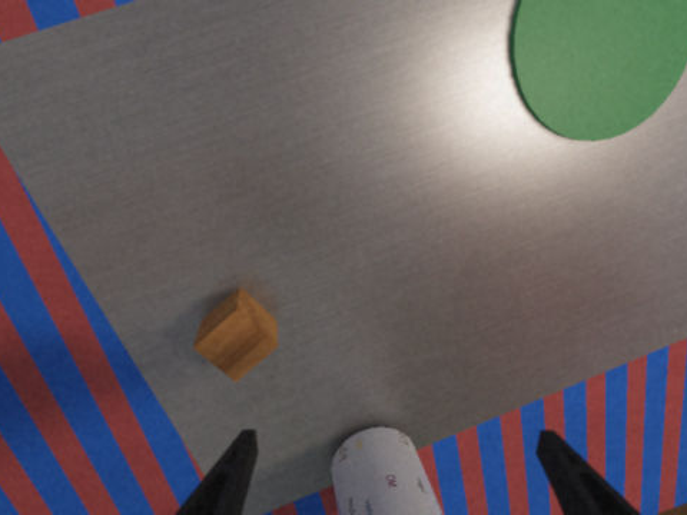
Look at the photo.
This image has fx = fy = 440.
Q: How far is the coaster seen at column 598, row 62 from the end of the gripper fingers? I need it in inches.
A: 8.1
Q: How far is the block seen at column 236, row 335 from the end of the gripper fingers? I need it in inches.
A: 4.2
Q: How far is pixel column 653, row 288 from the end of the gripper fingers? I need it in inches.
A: 9.3
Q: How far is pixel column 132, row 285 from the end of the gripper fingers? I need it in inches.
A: 6.1
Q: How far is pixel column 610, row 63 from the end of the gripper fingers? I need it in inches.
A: 8.3
